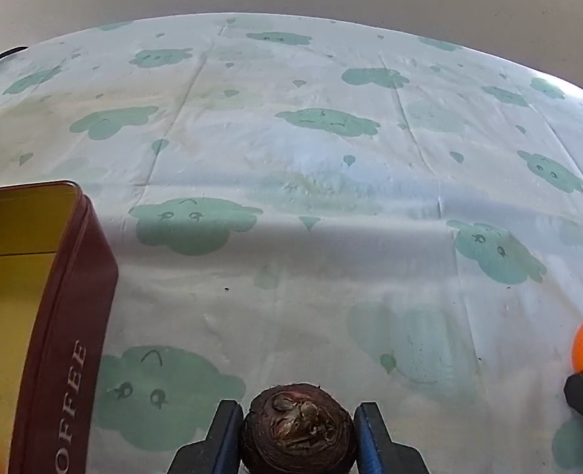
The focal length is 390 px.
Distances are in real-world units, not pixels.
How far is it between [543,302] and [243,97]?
0.25 m

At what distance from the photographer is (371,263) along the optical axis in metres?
0.19

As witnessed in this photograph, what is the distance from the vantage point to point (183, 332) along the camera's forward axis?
15.8 cm

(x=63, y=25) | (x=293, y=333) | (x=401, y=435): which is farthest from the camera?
(x=63, y=25)

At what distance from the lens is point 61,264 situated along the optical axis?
0.396 feet

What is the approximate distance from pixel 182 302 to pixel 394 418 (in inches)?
4.07

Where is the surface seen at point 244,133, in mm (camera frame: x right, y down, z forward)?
(-31, -70, 256)

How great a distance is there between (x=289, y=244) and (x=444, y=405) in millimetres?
102

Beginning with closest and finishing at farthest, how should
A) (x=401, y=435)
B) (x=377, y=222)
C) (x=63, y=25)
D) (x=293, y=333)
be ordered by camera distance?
(x=401, y=435) → (x=293, y=333) → (x=377, y=222) → (x=63, y=25)

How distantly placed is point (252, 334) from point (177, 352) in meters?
0.03

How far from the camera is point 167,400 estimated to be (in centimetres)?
13.8

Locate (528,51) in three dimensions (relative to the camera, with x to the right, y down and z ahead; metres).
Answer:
(0.547, -0.470, 0.739)

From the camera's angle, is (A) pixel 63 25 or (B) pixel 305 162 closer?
(B) pixel 305 162

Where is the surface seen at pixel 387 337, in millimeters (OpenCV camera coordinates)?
(42, 43, 163)

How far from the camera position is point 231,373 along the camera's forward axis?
0.15 metres

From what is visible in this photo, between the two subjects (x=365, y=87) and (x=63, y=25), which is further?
(x=63, y=25)

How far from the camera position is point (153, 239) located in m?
0.19

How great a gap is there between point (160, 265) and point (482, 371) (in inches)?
6.23

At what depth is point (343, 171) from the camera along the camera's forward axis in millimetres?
235

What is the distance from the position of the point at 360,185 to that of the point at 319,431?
0.16 meters

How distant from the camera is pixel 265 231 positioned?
0.19 m

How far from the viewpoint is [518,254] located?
203mm

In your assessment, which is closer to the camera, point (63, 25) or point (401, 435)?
point (401, 435)
